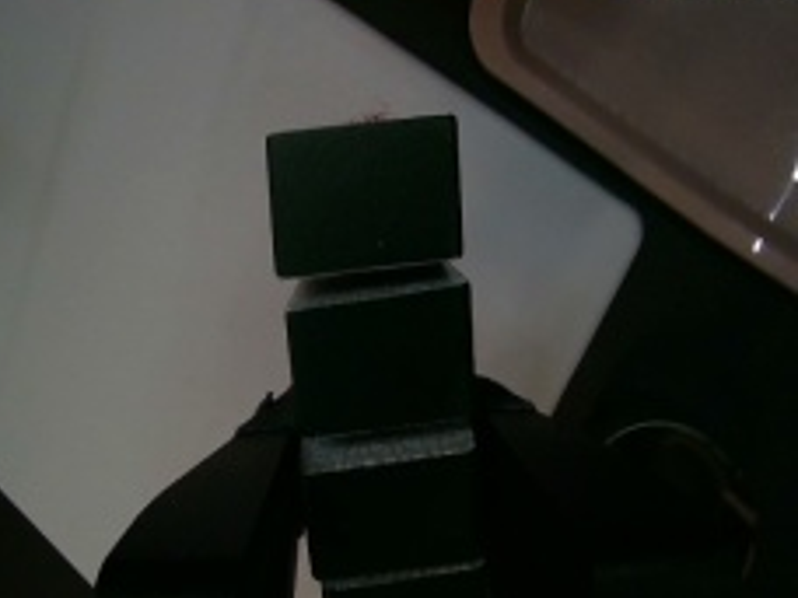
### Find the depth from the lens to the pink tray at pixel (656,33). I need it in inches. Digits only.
7.6

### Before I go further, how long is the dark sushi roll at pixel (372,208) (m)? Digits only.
0.035

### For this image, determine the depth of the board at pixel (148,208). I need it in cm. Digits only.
28.1

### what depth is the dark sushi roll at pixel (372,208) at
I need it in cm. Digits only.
10.1

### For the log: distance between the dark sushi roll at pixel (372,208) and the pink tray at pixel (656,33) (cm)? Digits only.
15.4

